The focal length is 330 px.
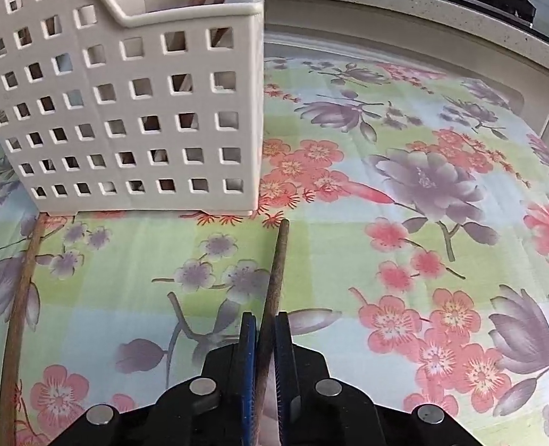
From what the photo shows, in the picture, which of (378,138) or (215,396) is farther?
(378,138)

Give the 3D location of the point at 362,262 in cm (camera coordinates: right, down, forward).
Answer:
(4.3, 1.9, 15.6)

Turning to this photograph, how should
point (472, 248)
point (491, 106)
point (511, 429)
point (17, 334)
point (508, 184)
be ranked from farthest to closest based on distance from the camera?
point (491, 106) > point (508, 184) > point (472, 248) > point (17, 334) > point (511, 429)

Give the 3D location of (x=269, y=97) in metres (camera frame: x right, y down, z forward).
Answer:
(-0.004, -0.112, 0.278)

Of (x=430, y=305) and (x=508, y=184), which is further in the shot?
(x=508, y=184)

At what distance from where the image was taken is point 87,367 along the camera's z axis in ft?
0.375

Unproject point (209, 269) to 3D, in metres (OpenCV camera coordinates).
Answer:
(-0.031, 0.022, 0.152)

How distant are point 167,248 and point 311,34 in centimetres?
53.3

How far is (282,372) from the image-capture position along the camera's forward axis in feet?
0.261

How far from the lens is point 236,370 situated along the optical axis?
8.0cm

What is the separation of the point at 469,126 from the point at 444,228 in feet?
0.520

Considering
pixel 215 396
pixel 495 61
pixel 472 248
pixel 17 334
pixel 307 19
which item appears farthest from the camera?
pixel 307 19

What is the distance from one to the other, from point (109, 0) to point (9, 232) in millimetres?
168

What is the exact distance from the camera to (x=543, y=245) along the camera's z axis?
0.166m

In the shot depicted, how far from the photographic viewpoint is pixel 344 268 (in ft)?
0.505

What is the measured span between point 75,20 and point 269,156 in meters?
0.148

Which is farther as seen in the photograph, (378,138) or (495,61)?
(495,61)

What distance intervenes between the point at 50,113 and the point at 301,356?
14.7 centimetres

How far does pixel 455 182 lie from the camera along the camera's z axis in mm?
204

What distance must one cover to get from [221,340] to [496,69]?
56.7 centimetres

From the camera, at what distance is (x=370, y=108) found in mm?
271

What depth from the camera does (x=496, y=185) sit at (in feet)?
0.673

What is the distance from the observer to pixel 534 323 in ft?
0.422
